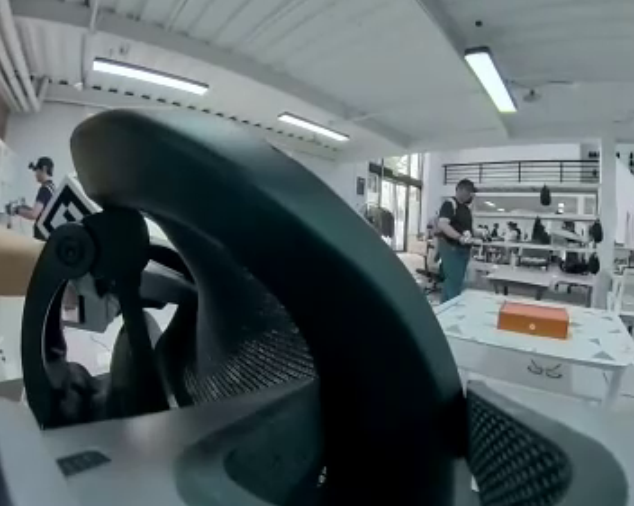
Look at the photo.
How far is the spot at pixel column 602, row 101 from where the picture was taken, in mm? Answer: ~1807 millimetres.
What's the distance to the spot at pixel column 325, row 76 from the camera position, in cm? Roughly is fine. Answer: ~297 centimetres.
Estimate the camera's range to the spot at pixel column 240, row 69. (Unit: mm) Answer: ~2718 millimetres.
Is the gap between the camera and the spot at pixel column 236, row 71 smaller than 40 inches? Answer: No.
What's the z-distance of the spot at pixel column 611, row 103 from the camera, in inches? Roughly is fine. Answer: ~69 inches.
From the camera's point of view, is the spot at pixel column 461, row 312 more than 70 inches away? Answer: No.
